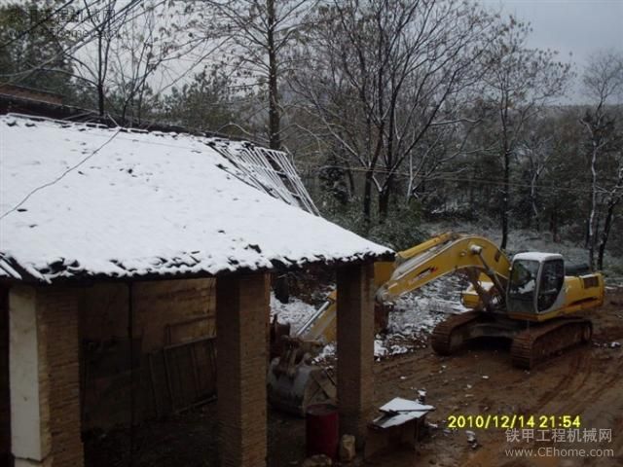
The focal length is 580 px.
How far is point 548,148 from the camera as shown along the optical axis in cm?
4059

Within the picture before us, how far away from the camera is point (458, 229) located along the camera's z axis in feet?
128

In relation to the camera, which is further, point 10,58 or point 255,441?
point 10,58

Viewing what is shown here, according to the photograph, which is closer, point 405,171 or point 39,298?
point 39,298

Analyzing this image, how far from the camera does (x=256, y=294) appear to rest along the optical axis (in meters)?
7.45

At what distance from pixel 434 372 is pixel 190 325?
5.80m

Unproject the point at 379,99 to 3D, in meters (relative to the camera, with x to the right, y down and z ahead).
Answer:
(2.40, -4.74, 20.44)

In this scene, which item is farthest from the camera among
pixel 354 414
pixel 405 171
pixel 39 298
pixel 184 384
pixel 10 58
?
pixel 405 171

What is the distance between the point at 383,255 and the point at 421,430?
3.06 meters

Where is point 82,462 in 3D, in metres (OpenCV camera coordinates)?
(-2.29, 2.29, 5.77)

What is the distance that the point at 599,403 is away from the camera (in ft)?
36.6

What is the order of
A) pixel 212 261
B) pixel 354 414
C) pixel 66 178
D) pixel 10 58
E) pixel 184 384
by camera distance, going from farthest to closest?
pixel 10 58, pixel 184 384, pixel 354 414, pixel 66 178, pixel 212 261

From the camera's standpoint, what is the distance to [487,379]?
41.5ft

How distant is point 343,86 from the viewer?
21875mm

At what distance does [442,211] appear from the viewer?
40.8 m

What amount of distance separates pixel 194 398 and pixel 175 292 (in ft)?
6.74

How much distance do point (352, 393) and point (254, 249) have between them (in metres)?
3.33

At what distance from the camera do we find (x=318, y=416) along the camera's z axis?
8445mm

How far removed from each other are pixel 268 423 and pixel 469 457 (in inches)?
132

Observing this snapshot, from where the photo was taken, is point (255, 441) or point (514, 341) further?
point (514, 341)

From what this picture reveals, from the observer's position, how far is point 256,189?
1001 centimetres

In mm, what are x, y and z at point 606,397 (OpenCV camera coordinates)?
(5883, 3266, 11492)

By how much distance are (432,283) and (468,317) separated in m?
9.09
